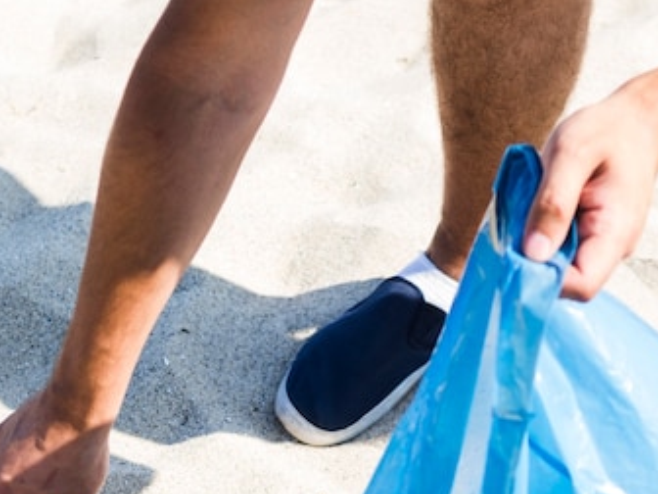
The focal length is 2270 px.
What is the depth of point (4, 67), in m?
2.304
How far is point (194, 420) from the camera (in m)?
1.889
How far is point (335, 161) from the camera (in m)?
2.211
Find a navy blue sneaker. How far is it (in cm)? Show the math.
Position in the image: (359, 365)
Opposite edges: (290, 434), (423, 300)
Apparent size = √((423 - 290)² + (434 - 300)²) = 189 px
True size ≈ 16.0 cm
Distance = focal length · true size / apparent size = 2270 · 16.0 / 189 = 192.2 cm
